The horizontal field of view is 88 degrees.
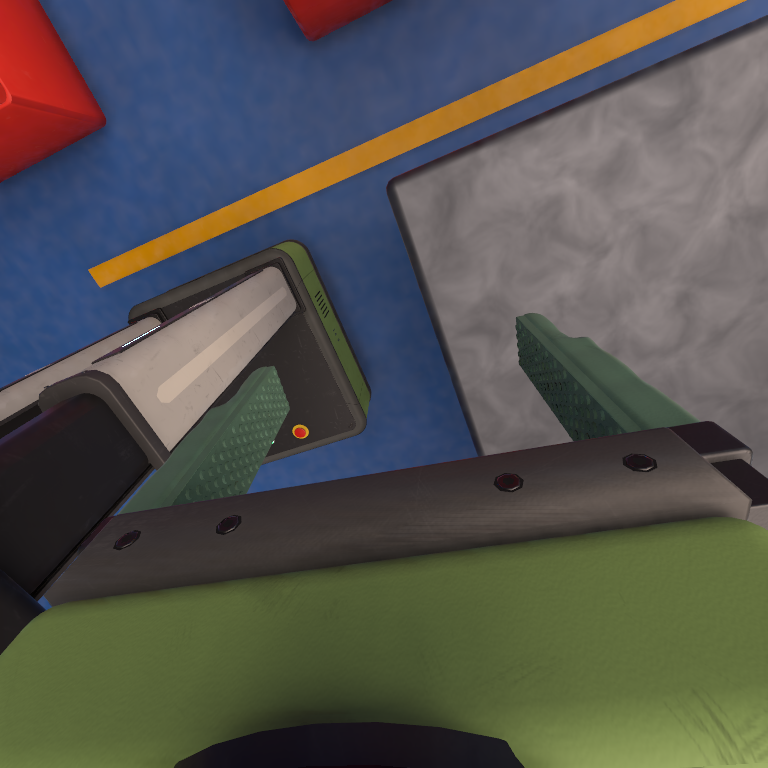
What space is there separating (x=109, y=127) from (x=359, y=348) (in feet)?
3.013

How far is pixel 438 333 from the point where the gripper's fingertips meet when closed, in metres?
0.303

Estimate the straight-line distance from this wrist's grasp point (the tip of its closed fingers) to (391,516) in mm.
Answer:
124

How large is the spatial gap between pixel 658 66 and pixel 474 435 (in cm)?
41.8

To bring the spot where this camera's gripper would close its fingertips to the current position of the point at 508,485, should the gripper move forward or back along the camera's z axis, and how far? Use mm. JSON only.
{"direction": "back", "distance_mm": 120}

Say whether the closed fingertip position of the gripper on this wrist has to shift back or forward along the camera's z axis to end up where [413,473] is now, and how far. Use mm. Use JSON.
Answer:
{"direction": "back", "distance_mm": 111}

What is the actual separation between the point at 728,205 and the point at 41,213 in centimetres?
161.3

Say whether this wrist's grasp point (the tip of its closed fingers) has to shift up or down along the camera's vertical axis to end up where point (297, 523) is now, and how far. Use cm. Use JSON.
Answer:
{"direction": "down", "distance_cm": 3.3}

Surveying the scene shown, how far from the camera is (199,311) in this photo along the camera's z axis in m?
0.597

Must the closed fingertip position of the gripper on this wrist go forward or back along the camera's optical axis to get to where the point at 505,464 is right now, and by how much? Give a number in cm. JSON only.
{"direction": "back", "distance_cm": 11.5}

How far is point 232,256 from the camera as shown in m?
1.225

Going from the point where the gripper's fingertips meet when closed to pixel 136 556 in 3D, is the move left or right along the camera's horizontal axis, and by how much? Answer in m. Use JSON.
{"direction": "left", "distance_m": 0.049}

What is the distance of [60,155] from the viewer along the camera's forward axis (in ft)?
3.678

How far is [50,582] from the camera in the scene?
299 millimetres

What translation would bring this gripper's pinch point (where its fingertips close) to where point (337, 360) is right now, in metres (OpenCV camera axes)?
(-0.131, -0.055, 0.896)

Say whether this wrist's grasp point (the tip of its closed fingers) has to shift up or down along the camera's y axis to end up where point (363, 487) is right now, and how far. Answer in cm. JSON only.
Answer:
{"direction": "down", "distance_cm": 2.8}

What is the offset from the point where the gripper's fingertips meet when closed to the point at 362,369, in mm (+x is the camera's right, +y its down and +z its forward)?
(-79, -41, 1188)

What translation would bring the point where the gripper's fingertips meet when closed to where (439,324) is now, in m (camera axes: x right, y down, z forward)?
(0.060, -0.062, 0.285)

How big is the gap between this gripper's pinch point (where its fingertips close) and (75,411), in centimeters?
33.8

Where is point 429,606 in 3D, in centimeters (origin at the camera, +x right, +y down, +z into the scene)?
(0.6, 2.7, 4.9)
